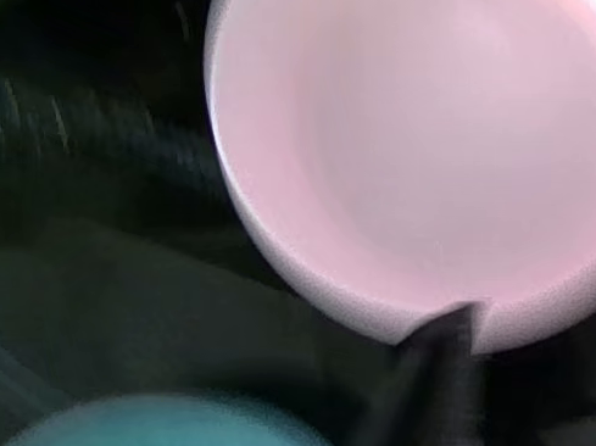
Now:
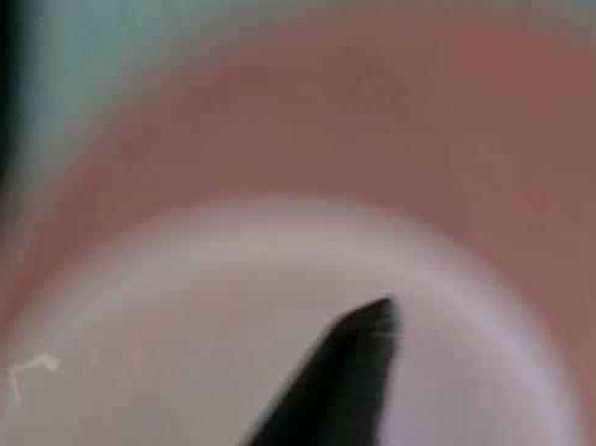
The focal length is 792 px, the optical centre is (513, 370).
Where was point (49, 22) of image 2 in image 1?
out of view
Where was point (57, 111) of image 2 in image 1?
out of view
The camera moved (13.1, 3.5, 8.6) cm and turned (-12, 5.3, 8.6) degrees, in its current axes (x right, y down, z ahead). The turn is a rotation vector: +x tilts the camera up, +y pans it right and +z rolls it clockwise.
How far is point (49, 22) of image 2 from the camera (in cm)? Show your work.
Match in image 1: out of view, so can't triangulate
Depth ≈ 18.1 cm
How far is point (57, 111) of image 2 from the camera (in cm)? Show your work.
Match in image 1: out of view, so can't triangulate
Depth ≈ 18.6 cm
